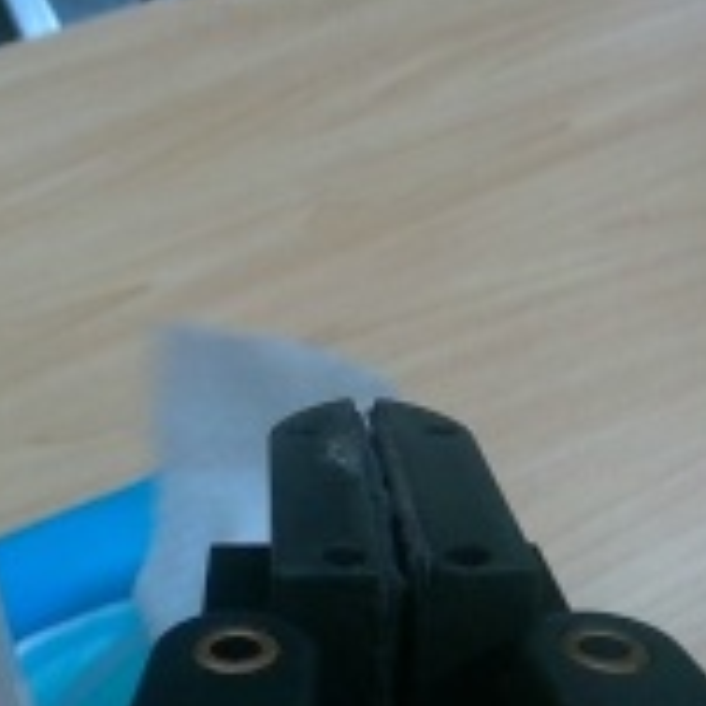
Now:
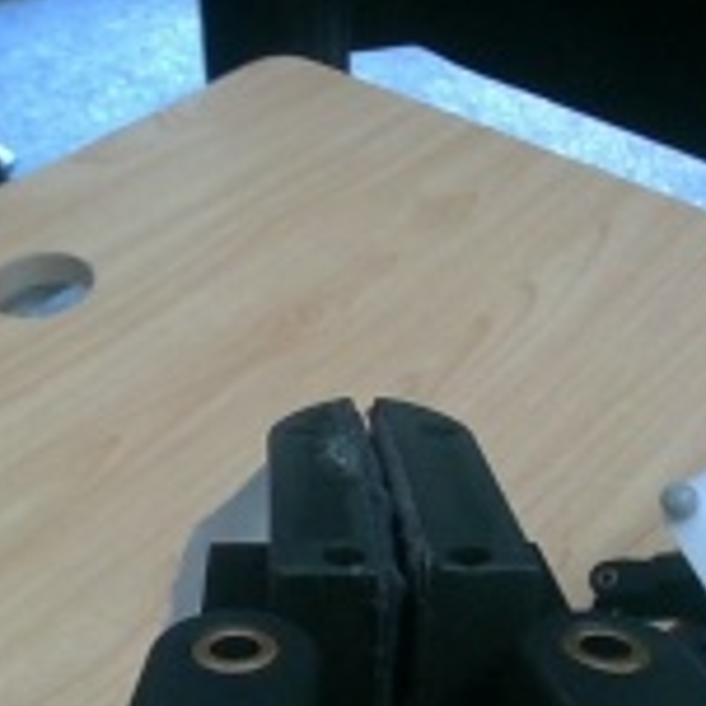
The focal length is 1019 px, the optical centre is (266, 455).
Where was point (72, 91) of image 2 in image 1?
out of view
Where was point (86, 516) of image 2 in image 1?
out of view
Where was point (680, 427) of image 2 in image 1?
out of view
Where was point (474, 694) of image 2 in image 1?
on the gripper
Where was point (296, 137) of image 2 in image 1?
out of view
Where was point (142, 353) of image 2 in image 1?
out of view
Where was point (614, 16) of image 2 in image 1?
out of view
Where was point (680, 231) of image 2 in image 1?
out of view
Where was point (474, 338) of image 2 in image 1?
out of view
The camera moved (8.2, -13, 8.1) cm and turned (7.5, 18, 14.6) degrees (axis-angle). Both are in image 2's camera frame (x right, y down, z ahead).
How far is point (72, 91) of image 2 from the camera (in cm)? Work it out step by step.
Match in image 1: out of view, so can't triangulate
Depth by eye ≈ 186.9 cm
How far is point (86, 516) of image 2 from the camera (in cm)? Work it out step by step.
Match in image 1: out of view, so can't triangulate
Depth by eye ≈ 35.9 cm
